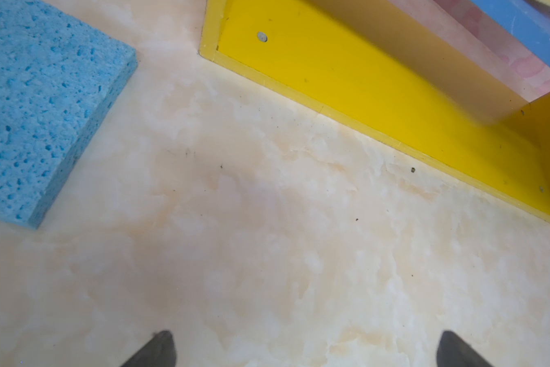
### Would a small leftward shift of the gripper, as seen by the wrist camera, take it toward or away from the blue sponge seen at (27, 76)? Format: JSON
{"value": "toward"}

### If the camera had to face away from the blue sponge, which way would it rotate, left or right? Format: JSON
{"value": "right"}

